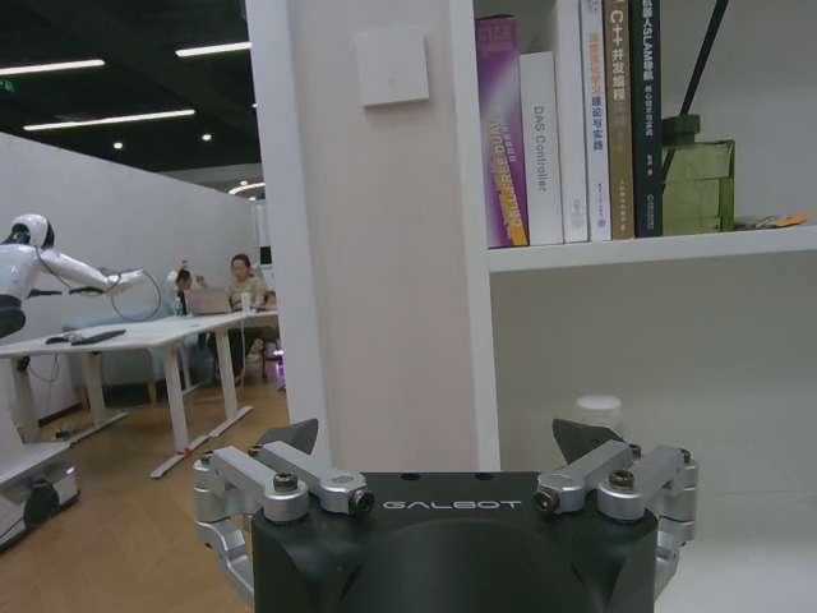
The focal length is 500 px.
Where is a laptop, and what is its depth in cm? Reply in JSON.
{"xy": [208, 300], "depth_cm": 398.7}
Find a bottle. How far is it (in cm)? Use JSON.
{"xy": [698, 181], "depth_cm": 49.6}
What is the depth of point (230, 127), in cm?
584.8
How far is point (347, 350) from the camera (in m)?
0.685
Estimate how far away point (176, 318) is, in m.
3.712
